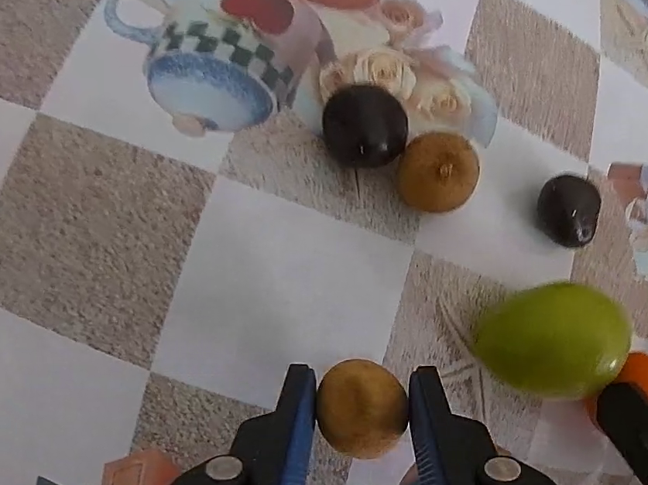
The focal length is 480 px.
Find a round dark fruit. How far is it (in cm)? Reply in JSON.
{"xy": [365, 127], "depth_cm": 13.3}
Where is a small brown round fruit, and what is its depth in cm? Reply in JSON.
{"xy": [361, 409], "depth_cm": 11.2}
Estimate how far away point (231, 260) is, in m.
0.136
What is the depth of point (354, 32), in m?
0.158
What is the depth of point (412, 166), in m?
0.138
